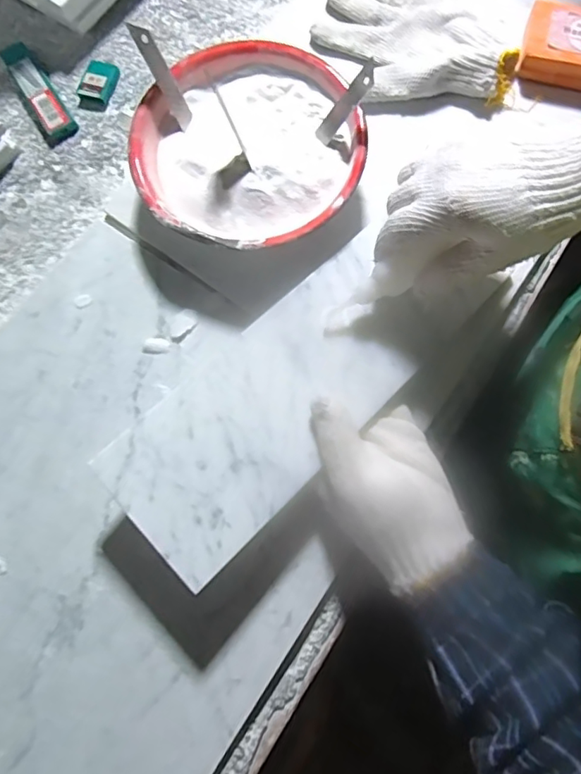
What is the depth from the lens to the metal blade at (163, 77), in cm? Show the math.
Edge pixels: (134, 24), (186, 129)
Real size parallel to the image plane ≈ 8.5 cm
Size in the image = √((186 - 134)² + (129 - 24)²) = 117 px
Focal length ≈ 550 px
Distance = focal length × real size / size in the image = 550 × 8.5 / 117 = 40.0 cm
